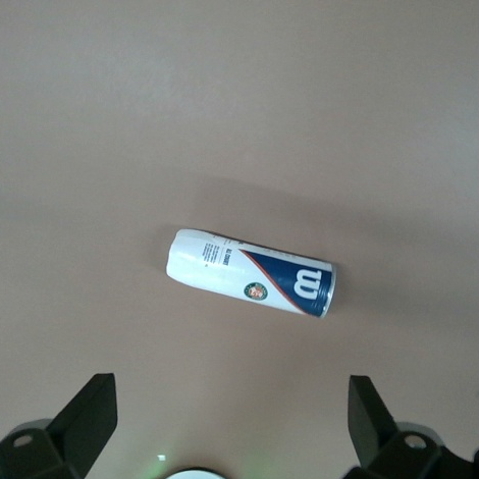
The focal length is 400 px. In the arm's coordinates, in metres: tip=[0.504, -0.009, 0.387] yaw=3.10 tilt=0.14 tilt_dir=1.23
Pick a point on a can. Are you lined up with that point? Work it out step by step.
Can: at (211, 262)
Where the gripper would land: (261, 230)
Error right in the picture ≈ -0.060 m
Error up in the picture ≈ -0.027 m
Picture right, in the arm's axes = (cos(yaw), sin(yaw)) = (cos(3.10), sin(3.10)) = (-0.999, 0.042)
Picture up, in the arm's axes = (-sin(yaw), cos(yaw)) = (-0.042, -0.999)
Move = error right · picture right + error up · picture up = -0.060 · (-0.999, 0.042) + (-0.027) · (-0.042, -0.999) = (0.061, 0.024) m
Target = tip + move = (0.504, -0.009) + (0.061, 0.024) = (0.565, 0.015) m
Distance to move = √(0.061² + 0.024²) = 0.066 m
Lined up (within 0.02 m)? 0.066 ≥ 0.02, so no
